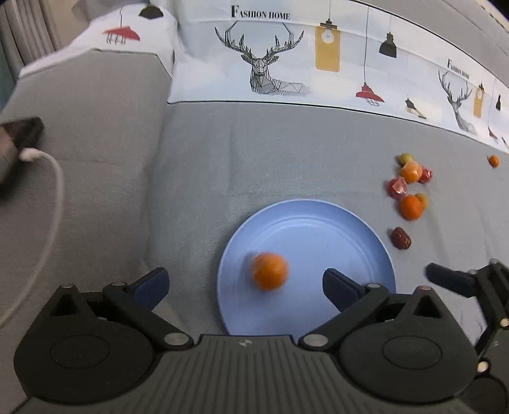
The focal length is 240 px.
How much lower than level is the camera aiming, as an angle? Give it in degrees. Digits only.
59
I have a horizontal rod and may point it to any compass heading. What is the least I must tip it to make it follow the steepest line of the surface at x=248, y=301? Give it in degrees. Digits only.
10
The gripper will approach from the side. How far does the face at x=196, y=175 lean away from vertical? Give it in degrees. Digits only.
90
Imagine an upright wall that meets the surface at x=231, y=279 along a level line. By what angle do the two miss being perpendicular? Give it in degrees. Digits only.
32
